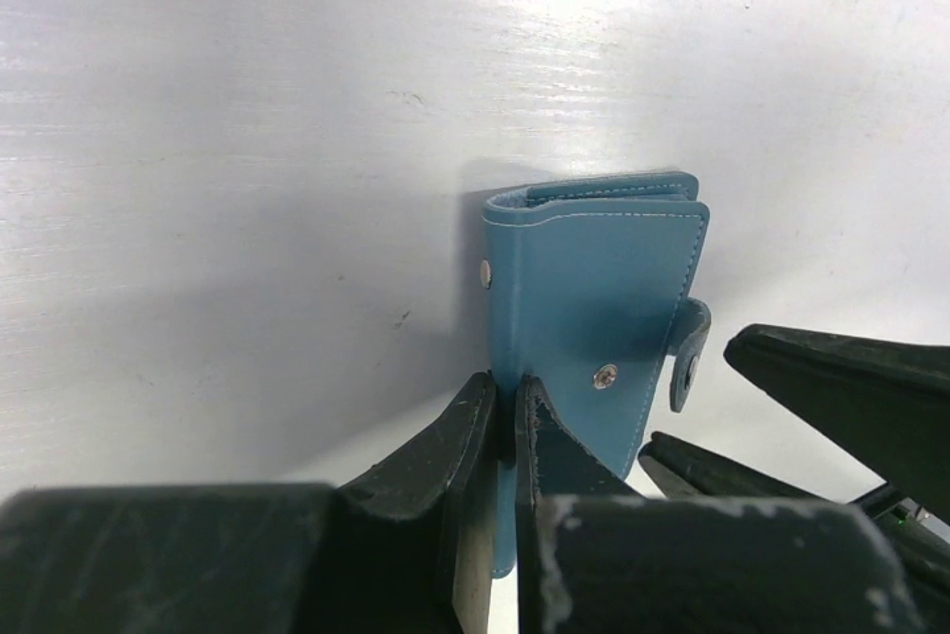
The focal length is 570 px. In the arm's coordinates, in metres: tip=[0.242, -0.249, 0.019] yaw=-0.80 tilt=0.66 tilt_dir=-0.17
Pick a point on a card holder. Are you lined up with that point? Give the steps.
Card holder: pixel (583, 304)
Going straight down, the gripper lands at: (484, 358)
Offset right in the image ≈ 0.023 m
Offset up in the image ≈ 0.018 m
Image right, in the arm's axes = (cos(yaw), sin(yaw)) = (cos(-0.80), sin(-0.80)) = (0.697, -0.717)
Image up, in the arm's axes = (-sin(yaw), cos(yaw)) = (0.717, 0.697)
Move = offset right × image right + offset up × image up = 0.023 × (0.697, -0.717) + 0.018 × (0.717, 0.697) = (0.029, -0.004) m
Goal = tip + move = (0.242, -0.249) + (0.029, -0.004) = (0.271, -0.253) m
Length of the move = √(0.029² + (-0.004)²) = 0.029 m
Lined up (within 0.02 m)? 0.029 ≥ 0.02, so no
